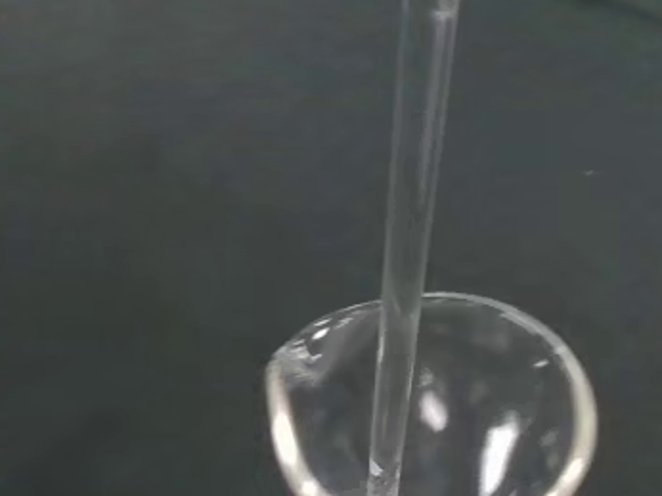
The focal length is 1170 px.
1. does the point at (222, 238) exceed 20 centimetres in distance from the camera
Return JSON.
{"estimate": true}
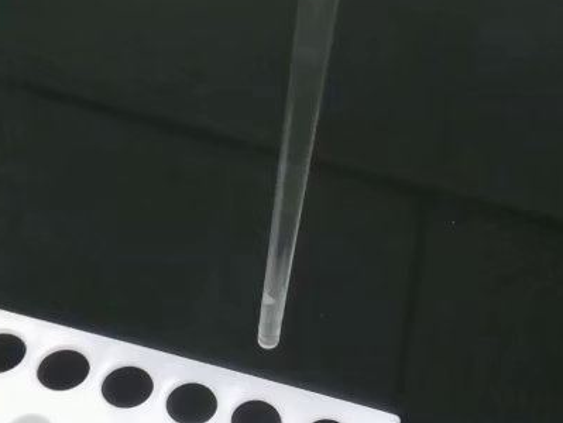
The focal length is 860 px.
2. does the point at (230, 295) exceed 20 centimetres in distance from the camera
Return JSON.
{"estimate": true}
